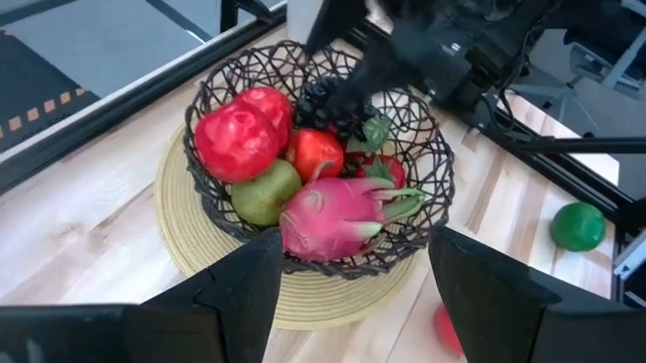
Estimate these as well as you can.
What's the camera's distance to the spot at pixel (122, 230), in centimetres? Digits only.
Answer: 36.5
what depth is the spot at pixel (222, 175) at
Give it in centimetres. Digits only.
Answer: 31.7
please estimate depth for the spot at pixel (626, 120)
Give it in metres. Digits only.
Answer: 2.235
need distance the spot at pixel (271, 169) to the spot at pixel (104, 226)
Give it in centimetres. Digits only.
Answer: 19.8
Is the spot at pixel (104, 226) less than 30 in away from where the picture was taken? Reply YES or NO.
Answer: YES.
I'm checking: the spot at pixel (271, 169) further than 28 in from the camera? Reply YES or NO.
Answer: NO.
